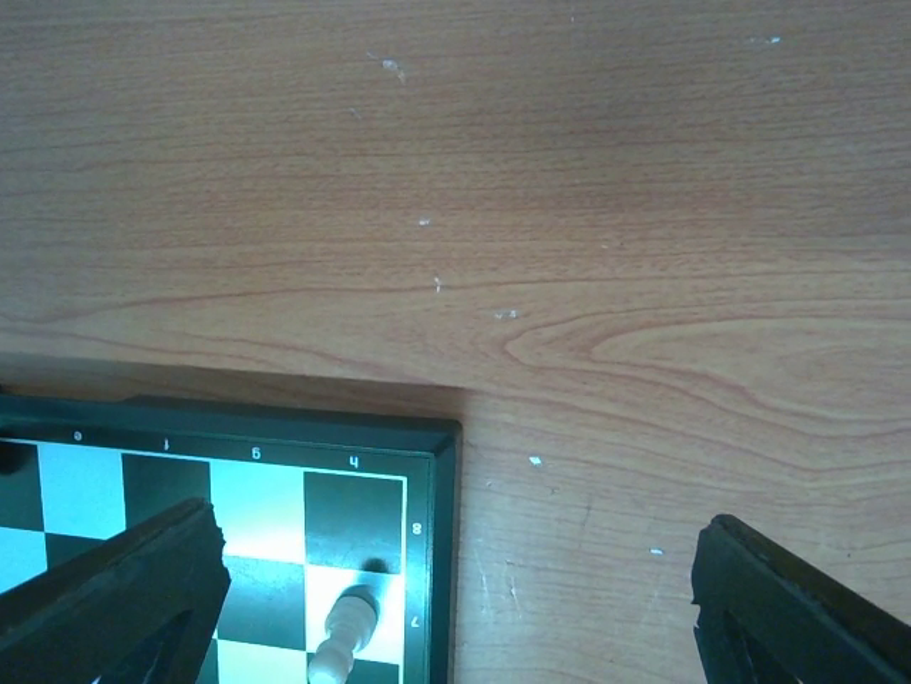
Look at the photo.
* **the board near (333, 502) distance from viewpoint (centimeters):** 17.3
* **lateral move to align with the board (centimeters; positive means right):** -4.0
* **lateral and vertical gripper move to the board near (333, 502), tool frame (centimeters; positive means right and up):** -4.0, -4.8
